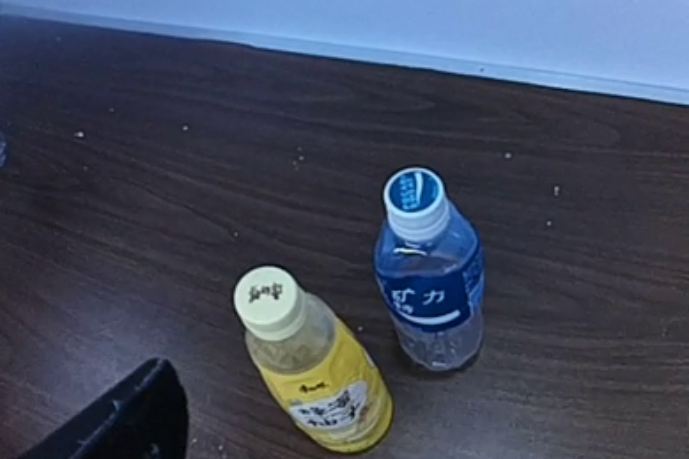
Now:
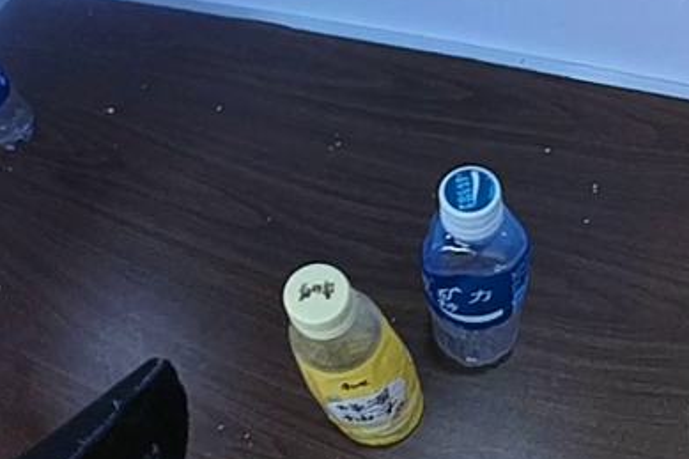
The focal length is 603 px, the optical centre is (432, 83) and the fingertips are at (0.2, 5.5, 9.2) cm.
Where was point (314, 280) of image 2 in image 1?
[263, 282]
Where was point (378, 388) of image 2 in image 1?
[337, 391]
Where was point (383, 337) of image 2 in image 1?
[337, 338]
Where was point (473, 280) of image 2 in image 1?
[425, 281]
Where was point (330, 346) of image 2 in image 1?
[283, 347]
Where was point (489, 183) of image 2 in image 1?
[433, 183]
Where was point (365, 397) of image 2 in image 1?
[325, 400]
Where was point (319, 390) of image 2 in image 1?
[280, 394]
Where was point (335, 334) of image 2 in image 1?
[286, 334]
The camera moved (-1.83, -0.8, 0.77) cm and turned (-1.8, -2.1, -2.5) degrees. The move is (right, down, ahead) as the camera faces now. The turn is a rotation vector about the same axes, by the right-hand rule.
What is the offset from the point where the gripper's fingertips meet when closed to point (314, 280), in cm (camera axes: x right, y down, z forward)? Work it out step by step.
Same point in image 1: (263, 282)
Lens distortion: too large to triangulate
Depth ≈ 24.7 cm
Right of the camera ≈ -5.1 cm
Down from the camera ≈ 8.5 cm
Offset = (right, down, depth) - fingertips = (-5.1, 8.5, 24.7) - (0.2, 5.5, 9.2) = (-5.3, 3.0, 15.5) cm
Between the fingers? no
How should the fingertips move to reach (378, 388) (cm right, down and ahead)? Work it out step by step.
Same point in image 1: (337, 391)
Lens distortion: too large to triangulate
Depth ≈ 28.9 cm
Right of the camera ≈ -2.9 cm
Down from the camera ≈ 16.1 cm
Offset = (right, down, depth) - fingertips = (-2.9, 16.1, 28.9) - (0.2, 5.5, 9.2) = (-3.1, 10.6, 19.7) cm
Between the fingers? no
